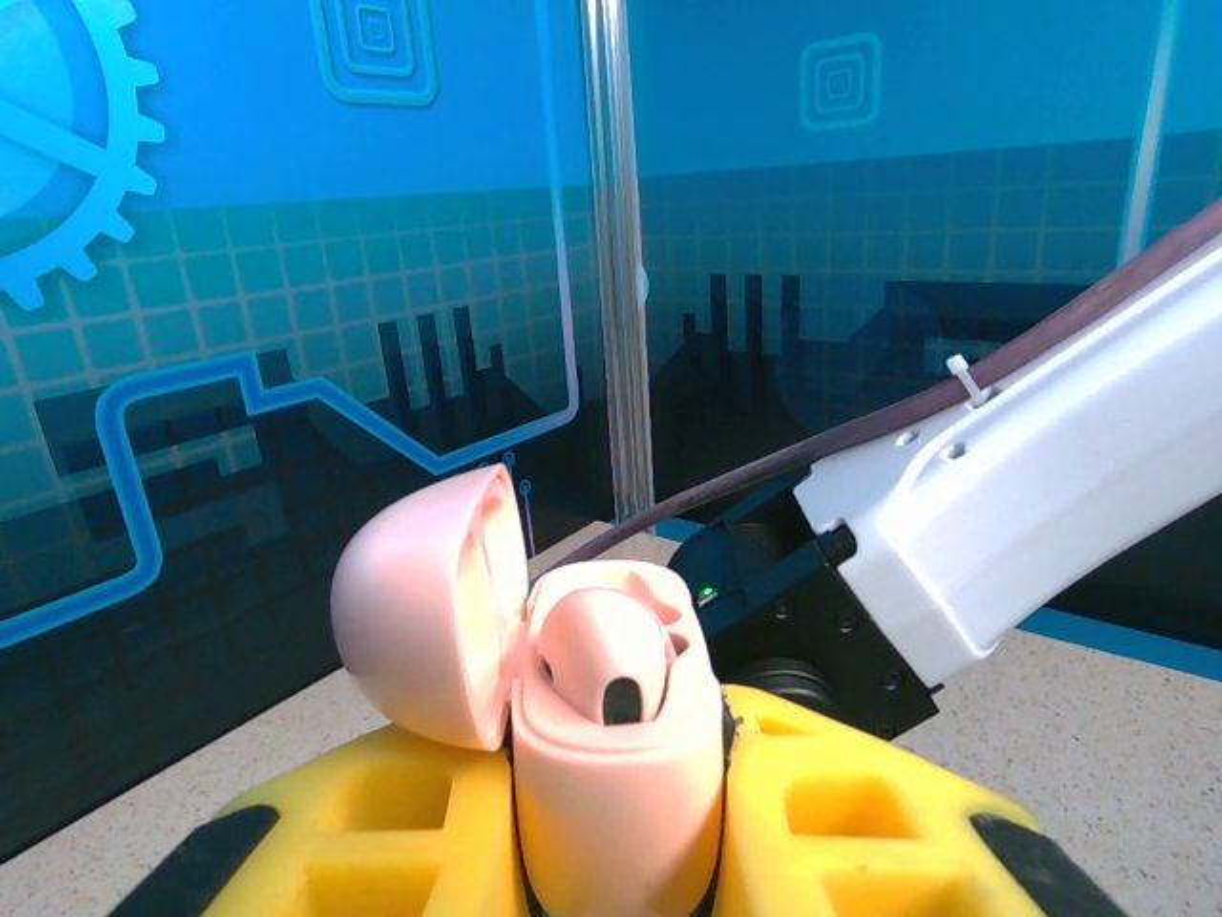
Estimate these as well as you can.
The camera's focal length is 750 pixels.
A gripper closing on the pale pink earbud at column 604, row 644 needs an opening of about 1.3 centimetres.
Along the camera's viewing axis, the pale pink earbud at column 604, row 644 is 6.9 centimetres out.
